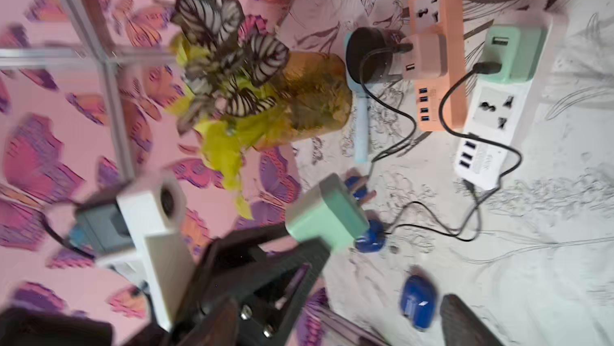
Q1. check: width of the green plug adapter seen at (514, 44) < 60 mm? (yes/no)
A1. yes

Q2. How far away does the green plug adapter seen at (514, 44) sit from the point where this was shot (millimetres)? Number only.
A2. 202

